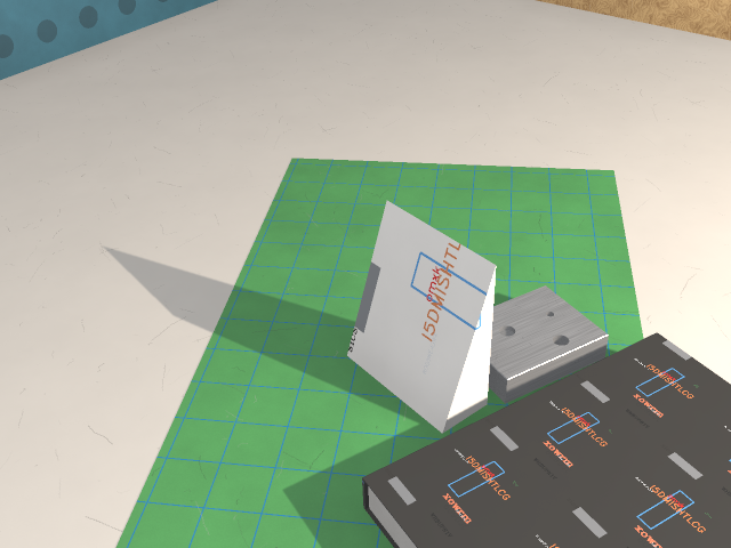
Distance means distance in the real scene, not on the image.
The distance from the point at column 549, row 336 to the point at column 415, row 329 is 3.5 in.
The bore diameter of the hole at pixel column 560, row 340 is 0.4 in.
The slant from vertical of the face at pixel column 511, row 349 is 90°.
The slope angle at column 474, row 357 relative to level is 90°.
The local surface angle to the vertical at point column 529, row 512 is 90°.
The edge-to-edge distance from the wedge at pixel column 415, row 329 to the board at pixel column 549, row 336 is 0.4 in.
